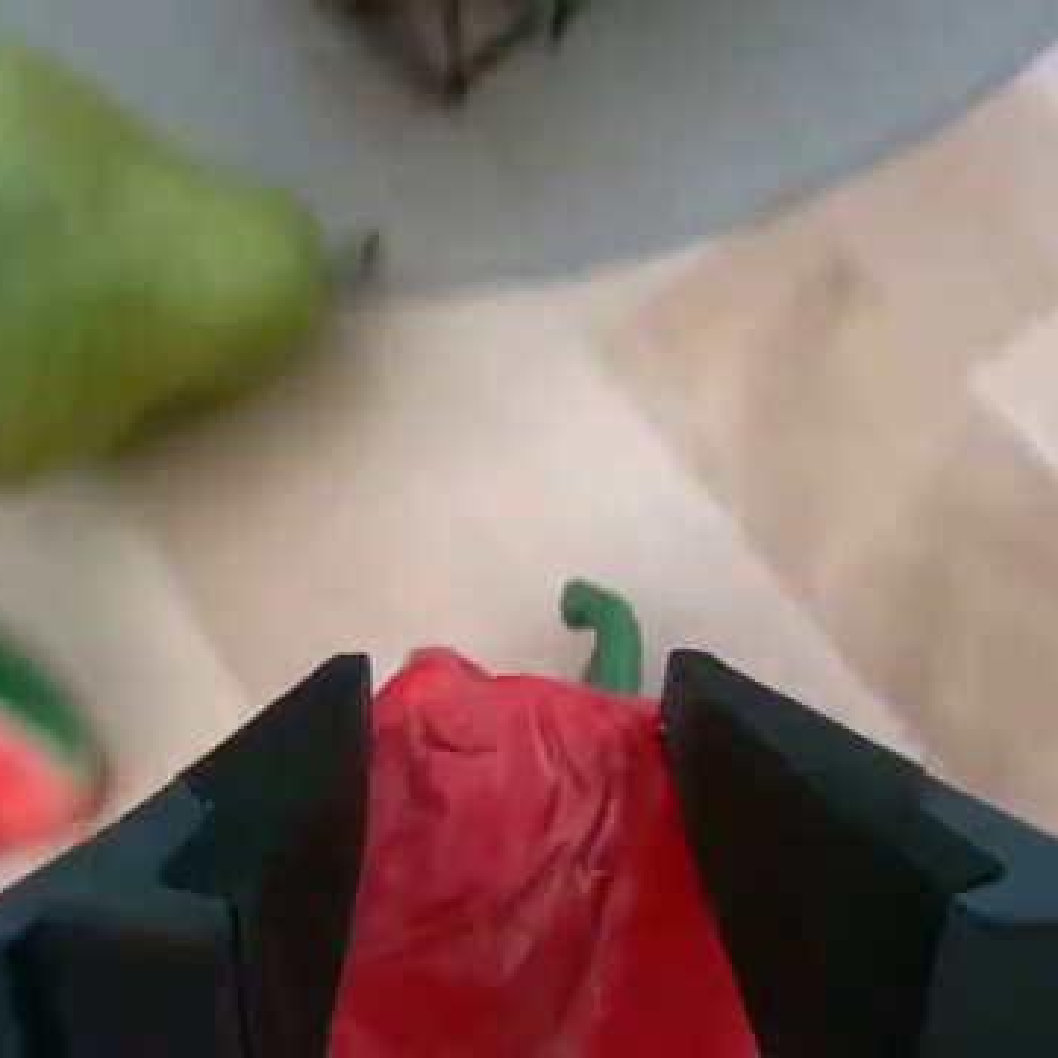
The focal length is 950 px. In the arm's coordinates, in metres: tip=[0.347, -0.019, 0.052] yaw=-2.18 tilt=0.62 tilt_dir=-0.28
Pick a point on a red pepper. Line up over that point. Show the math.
Red pepper: pixel (530, 950)
Where the gripper would land: (547, 694)
Gap right in the picture ≈ -0.002 m
Gap up in the picture ≈ -0.029 m
Picture right, in the arm's axes = (cos(yaw), sin(yaw)) = (cos(-2.18), sin(-2.18)) = (-0.572, -0.820)
Picture up, in the arm's axes = (-sin(yaw), cos(yaw)) = (0.820, -0.572)
Move = gap right × picture right + gap up × picture up = -0.002 × (-0.572, -0.820) + (-0.029) × (0.820, -0.572) = (-0.023, 0.018) m
Goal = tip + move = (0.347, -0.019) + (-0.023, 0.018) = (0.324, -0.001) m
Distance to move = √((-0.023)² + 0.018²) = 0.029 m
Lined up before moving (within 0.02 m)? 0.029 ≥ 0.02, so no
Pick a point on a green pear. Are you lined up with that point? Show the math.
Green pear: pixel (27, 283)
Where the gripper would land: (547, 694)
Gap right in the picture ≈ -0.075 m
Gap up in the picture ≈ 0.061 m
Picture right, in the arm's axes = (cos(yaw), sin(yaw)) = (cos(-2.18), sin(-2.18)) = (-0.572, -0.820)
Picture up, in the arm's axes = (-sin(yaw), cos(yaw)) = (0.820, -0.572)
Move = gap right × picture right + gap up × picture up = -0.075 × (-0.572, -0.820) + 0.061 × (0.820, -0.572) = (0.093, 0.027) m
Goal = tip + move = (0.347, -0.019) + (0.093, 0.027) = (0.440, 0.008) m
Distance to move = √(0.093² + 0.027²) = 0.097 m
Lined up (within 0.02 m)? 0.097 ≥ 0.02, so no
